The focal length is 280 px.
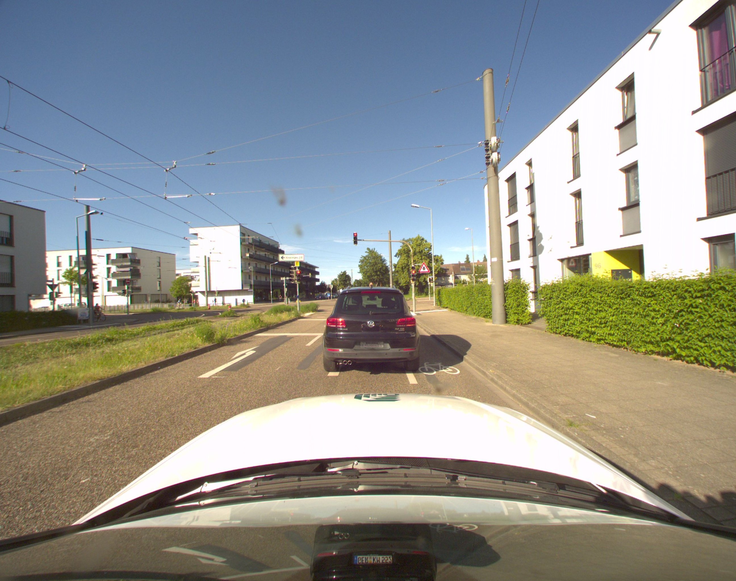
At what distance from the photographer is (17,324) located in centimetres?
1712

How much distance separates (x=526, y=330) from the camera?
344 inches

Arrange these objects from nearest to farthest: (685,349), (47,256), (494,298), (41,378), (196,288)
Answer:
(685,349) < (41,378) < (494,298) < (47,256) < (196,288)

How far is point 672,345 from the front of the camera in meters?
4.90

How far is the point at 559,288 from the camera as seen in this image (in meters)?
7.65

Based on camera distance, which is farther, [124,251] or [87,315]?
[124,251]

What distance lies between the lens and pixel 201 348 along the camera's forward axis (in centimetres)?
730

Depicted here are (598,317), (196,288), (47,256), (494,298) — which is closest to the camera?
(598,317)

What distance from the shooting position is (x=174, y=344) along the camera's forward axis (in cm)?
735

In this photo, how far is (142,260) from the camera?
61752mm

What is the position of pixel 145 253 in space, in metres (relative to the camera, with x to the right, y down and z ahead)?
(-51.85, -8.03, 62.66)

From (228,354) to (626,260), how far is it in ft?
45.6

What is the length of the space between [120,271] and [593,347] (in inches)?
3120

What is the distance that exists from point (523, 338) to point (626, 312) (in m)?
2.30

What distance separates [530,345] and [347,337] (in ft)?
15.2

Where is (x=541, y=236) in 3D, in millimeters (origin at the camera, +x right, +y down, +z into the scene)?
(8617, -2655, 14140)

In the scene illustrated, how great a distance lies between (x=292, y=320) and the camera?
15096 millimetres

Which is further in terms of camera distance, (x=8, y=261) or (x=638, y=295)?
(x=8, y=261)

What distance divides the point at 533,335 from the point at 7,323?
28.0 meters

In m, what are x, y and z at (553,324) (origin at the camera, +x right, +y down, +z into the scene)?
(5.33, 1.03, 8.13)

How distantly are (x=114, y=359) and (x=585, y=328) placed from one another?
11519mm

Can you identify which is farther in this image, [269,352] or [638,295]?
[269,352]

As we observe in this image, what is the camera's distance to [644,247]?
345 inches
